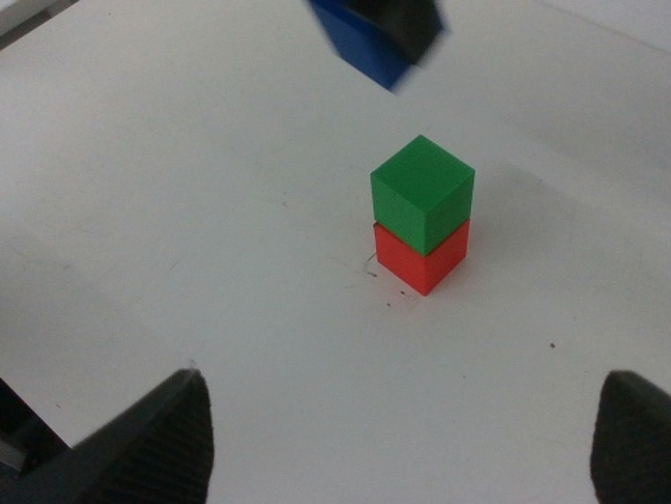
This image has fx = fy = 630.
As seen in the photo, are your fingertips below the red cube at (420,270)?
Yes.
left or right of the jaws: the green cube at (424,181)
Right!
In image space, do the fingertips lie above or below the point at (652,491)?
In the shot, the fingertips are above the point at (652,491).
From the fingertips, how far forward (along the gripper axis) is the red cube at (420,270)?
Roughly 32.9 cm ahead of the tips.
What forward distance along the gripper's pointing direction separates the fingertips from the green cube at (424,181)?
Something like 30.6 cm.
